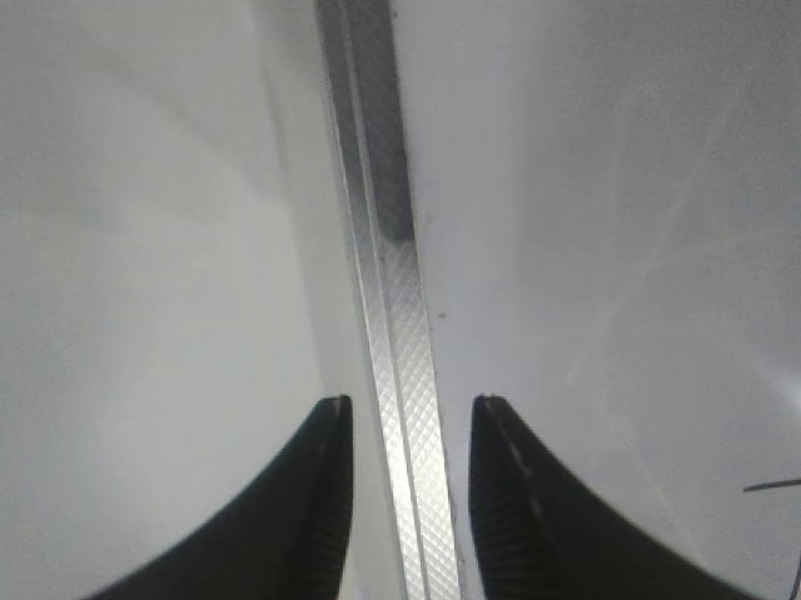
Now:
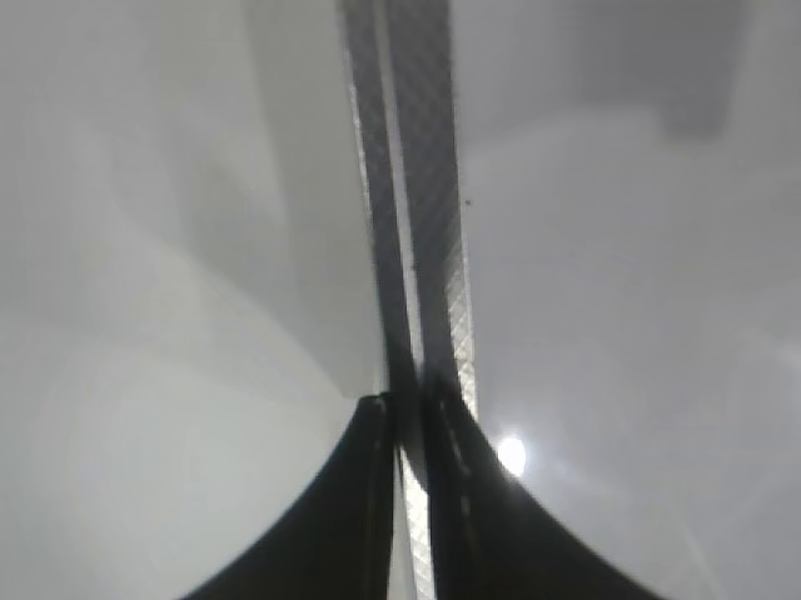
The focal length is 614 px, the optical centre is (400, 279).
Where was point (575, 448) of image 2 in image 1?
[501, 240]
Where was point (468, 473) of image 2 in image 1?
on the gripper
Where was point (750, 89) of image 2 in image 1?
out of view
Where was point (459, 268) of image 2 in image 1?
[405, 74]
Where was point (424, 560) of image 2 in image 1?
[384, 342]
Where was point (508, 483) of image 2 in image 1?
on the gripper
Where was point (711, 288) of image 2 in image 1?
[598, 96]
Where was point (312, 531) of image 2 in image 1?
on the gripper
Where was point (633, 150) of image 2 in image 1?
out of view
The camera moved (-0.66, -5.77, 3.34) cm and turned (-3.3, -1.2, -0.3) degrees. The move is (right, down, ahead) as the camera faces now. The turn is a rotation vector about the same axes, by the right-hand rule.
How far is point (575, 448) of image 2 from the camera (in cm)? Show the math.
In image 1: (501, 240)
Lens distortion: small
With the camera's turn undone = (501, 240) rotated by (3.3, 1.2, 0.3) degrees = (515, 205)
Parallax in y = 205 - 448 = -243 px
Pixels from centre = 205 - 279 = -74 px
Depth = (focal length * move down - pixels from centre * move ahead) / parallax = (614 * (-5.77) - (-74) * 3.34) / (-243) = (-3542.78 - (-247.16)) / (-243) = -3295.62 / (-243) = 13.6 cm
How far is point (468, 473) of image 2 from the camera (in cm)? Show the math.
In image 1: it moves with the camera, so can't triangulate
Depth by eye ≈ 8.8 cm
